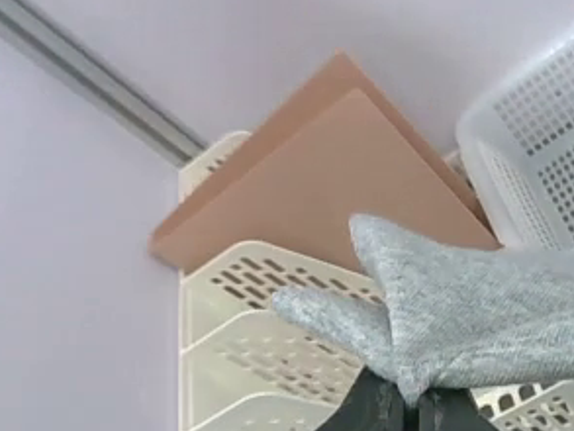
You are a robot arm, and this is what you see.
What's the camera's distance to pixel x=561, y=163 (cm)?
83.3

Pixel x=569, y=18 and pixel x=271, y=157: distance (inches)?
14.8

